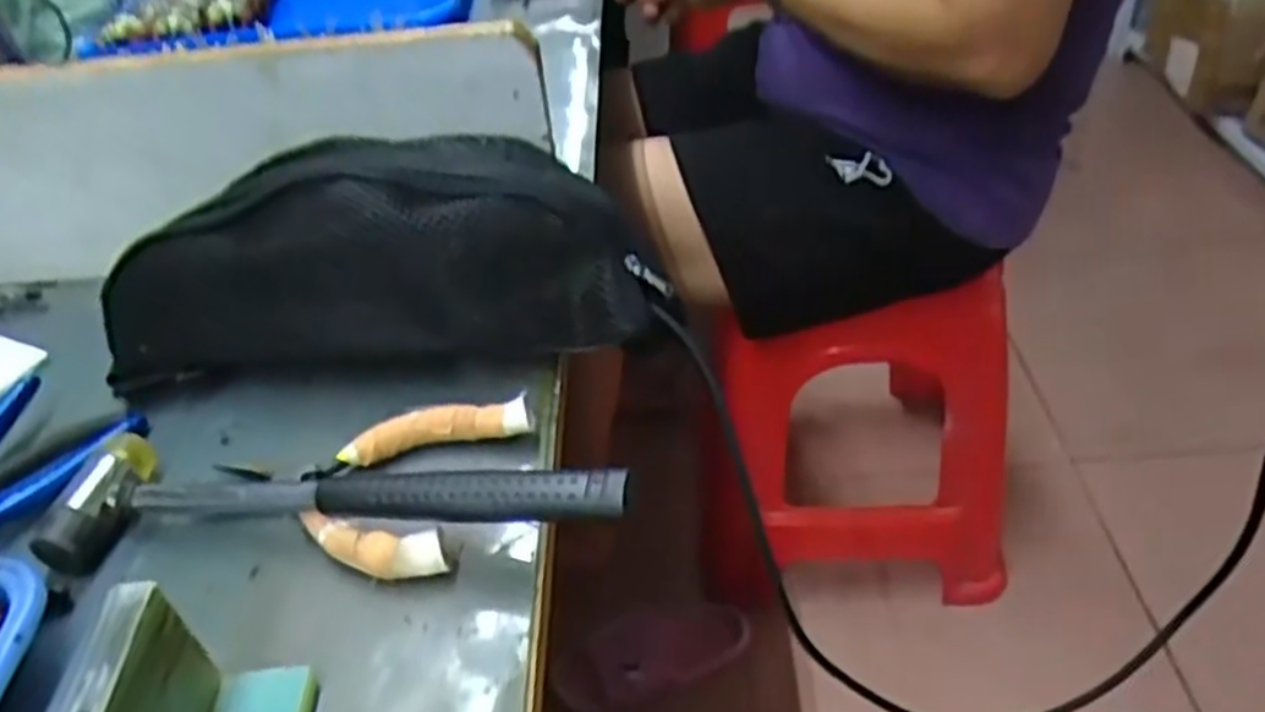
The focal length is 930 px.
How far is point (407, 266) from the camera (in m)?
0.417
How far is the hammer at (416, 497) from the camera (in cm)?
37.9
